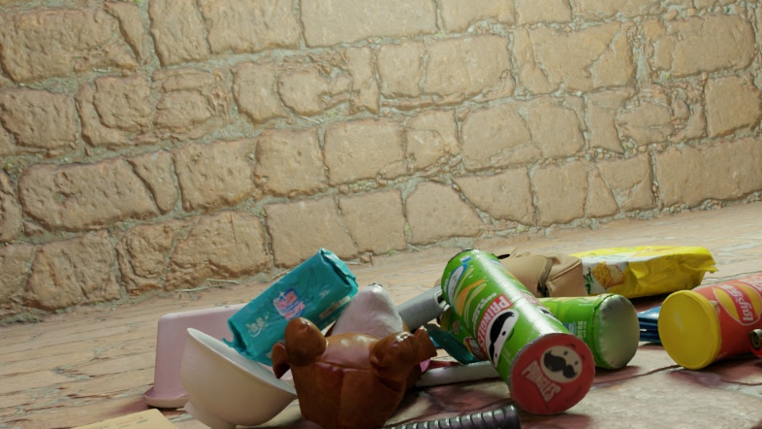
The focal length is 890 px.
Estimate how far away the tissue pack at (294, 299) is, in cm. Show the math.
Edges: (236, 350), (348, 268)
Actual size across the line of sight: about 13.2 cm
Apparent size = sqrt((348 - 236)^2 + (350 - 268)^2) = 139 px
Depth = focal length * actual size / apparent size = 890 * 13.2 / 139 = 84.5 cm
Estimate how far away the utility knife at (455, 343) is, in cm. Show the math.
Edges: (427, 323), (479, 360)
Actual size across the line of sight: about 6.2 cm
Apparent size = sqrt((479 - 427)^2 + (360 - 323)^2) = 64 px
Depth = focal length * actual size / apparent size = 890 * 6.2 / 64 = 86.2 cm
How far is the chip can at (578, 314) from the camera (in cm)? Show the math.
Edges: (438, 336), (639, 336)
Actual size across the line of sight: about 20.4 cm
Apparent size = 639 - 438 = 201 px
Depth = focal length * actual size / apparent size = 890 * 20.4 / 201 = 90.3 cm
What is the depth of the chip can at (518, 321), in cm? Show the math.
Edges: (443, 271), (580, 401)
Actual size across the line of sight: about 16.9 cm
Apparent size = sqrt((580 - 443)^2 + (401 - 271)^2) = 189 px
Depth = focal length * actual size / apparent size = 890 * 16.9 / 189 = 79.6 cm
